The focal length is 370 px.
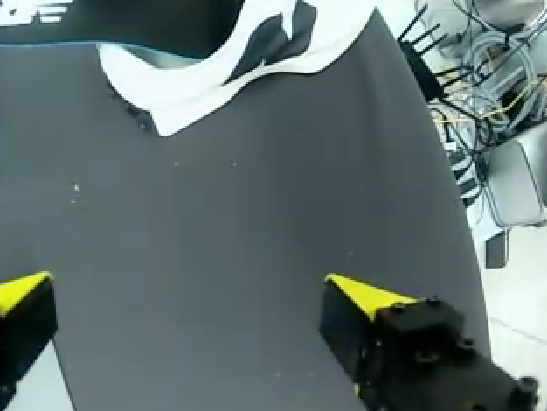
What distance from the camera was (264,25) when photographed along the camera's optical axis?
26.1cm

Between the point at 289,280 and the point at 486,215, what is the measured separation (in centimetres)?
88.6

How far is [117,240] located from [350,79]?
26.6 centimetres

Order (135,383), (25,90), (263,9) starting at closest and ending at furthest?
1. (263,9)
2. (135,383)
3. (25,90)

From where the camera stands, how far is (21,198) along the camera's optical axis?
0.310 metres

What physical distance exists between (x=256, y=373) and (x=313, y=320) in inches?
2.65

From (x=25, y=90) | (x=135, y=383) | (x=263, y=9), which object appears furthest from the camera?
(x=25, y=90)

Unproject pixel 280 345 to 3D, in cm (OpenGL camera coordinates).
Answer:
(1.1, -12.1, -30.6)

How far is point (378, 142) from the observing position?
332 mm

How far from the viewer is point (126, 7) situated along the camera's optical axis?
20.1 centimetres

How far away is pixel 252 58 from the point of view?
0.279 m

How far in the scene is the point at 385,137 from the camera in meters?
0.333

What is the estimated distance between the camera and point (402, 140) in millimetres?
333

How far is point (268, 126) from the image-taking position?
0.329 m

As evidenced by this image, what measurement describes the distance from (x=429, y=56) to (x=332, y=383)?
41.28 inches

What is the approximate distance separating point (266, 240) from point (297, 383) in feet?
0.440

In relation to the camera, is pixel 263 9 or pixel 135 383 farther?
pixel 135 383

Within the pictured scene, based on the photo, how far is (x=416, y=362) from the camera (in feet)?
0.227

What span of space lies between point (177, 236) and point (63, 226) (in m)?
0.113

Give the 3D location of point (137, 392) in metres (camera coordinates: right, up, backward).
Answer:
(-0.113, -0.178, -0.294)

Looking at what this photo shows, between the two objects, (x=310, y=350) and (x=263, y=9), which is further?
(x=310, y=350)

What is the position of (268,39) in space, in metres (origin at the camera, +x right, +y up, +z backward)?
(0.000, 0.131, -0.274)

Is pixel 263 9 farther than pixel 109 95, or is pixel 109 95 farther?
pixel 109 95
